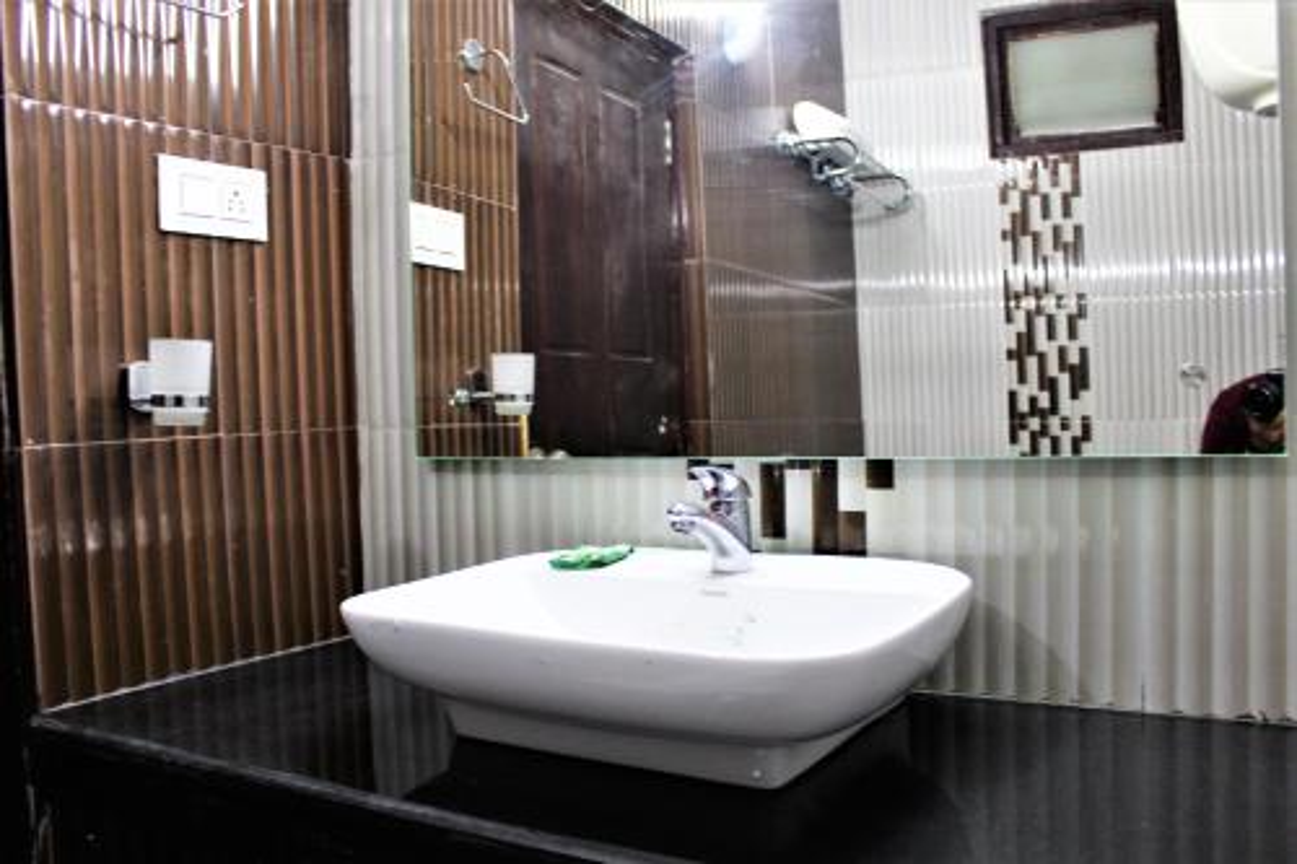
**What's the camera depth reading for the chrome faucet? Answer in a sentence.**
The chrome faucet lies at roughly 1.52 metres from the camera.

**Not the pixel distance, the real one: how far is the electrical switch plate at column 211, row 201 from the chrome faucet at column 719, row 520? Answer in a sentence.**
The actual distance between the electrical switch plate at column 211, row 201 and the chrome faucet at column 719, row 520 is close to 0.65 metres.

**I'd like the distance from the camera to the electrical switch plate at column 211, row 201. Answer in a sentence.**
The range from the camera to the electrical switch plate at column 211, row 201 is 1.69 metres.

